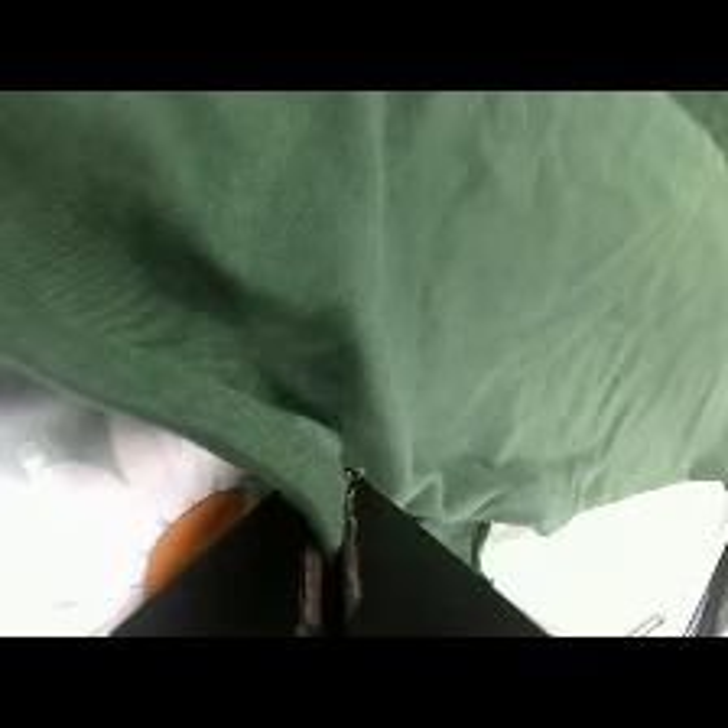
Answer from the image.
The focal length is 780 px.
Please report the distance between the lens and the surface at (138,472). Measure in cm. 17.4
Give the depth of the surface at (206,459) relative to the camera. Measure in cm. 18.8
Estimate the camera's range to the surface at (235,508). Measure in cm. 20.3
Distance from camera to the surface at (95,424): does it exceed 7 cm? Yes.
